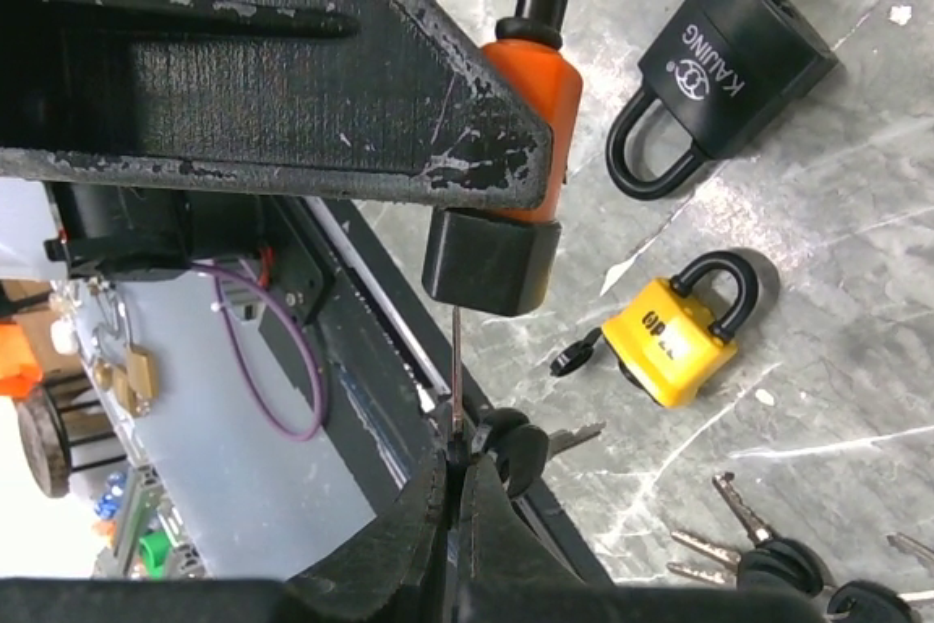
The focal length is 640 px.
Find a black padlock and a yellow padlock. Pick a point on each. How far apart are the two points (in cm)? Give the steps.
Black padlock: pixel (732, 60), depth ≈ 22.3 cm
Yellow padlock: pixel (670, 341), depth ≈ 26.3 cm
Difference across the image ≈ 9.7 cm
Depth difference = 26.3 − 22.3 = 4.0 cm
Total distance = √(difference across the image² + depth difference²) = √(9.7² + 4.0²) = 10.5 cm
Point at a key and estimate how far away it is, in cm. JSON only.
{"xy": [868, 612], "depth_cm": 25.4}
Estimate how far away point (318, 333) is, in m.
0.481
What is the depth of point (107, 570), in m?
0.968
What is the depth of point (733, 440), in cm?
28.4
